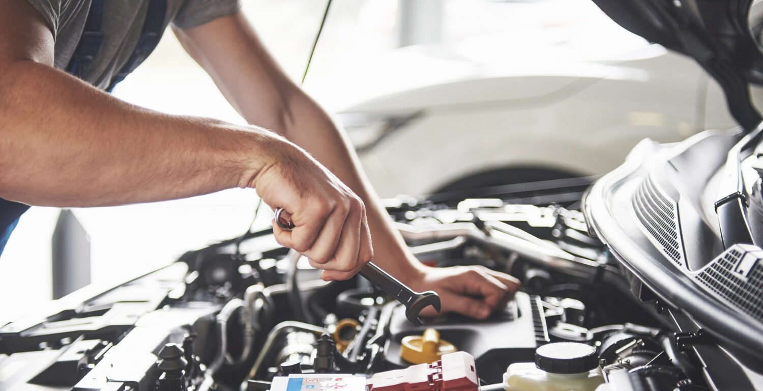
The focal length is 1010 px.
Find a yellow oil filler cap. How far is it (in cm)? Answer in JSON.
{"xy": [425, 347], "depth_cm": 122.2}
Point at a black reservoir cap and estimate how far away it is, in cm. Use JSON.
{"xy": [566, 357], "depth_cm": 106.3}
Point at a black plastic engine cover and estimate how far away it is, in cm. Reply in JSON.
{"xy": [480, 336], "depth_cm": 129.1}
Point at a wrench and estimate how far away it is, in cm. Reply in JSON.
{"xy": [386, 284], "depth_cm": 114.3}
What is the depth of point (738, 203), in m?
1.157
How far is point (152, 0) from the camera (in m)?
1.400
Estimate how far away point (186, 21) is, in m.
1.497
